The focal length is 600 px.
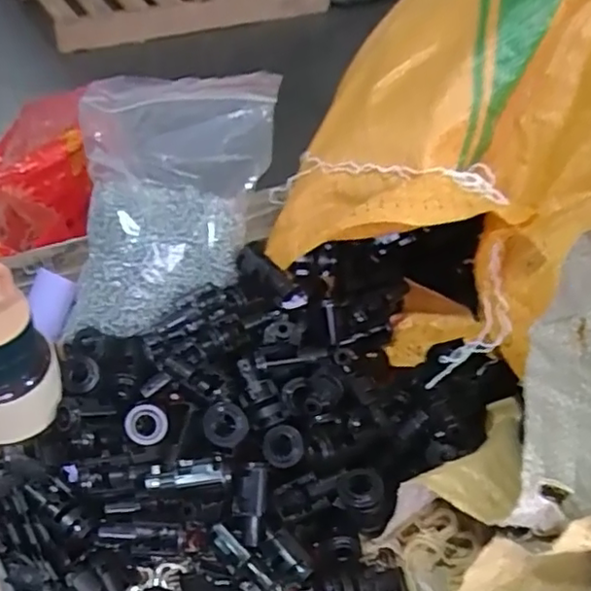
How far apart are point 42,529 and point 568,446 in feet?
1.012

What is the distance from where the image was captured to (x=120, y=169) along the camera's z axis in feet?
1.545

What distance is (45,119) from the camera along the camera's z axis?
817 mm

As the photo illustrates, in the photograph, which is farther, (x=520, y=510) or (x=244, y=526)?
(x=244, y=526)

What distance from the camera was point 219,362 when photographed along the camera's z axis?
1.381ft

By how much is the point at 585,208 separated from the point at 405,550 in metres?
0.265

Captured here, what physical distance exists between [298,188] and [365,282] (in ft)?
0.320

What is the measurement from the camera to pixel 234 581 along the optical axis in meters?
0.350

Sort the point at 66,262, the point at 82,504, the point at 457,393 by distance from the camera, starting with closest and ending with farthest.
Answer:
the point at 82,504 → the point at 457,393 → the point at 66,262

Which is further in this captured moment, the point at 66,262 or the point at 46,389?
the point at 66,262

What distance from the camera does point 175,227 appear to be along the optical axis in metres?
0.448

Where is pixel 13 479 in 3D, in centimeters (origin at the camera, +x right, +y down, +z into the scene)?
(-18.4, 11.8, 35.9)

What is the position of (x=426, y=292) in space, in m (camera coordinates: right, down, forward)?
(0.107, 0.003, 0.538)

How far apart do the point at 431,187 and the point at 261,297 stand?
5.35 inches

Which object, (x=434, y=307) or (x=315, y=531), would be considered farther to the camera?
(x=434, y=307)

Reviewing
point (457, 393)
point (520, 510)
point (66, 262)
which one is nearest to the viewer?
point (520, 510)

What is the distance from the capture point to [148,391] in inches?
16.17

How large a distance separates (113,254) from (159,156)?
0.086 metres

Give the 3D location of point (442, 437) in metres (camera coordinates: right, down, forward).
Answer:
(0.093, 0.093, 0.387)

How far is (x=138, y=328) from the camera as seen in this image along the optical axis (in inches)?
17.66

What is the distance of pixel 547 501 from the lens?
30.0 cm

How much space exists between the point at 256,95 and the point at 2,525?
367 mm

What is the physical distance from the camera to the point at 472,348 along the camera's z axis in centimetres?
41.8
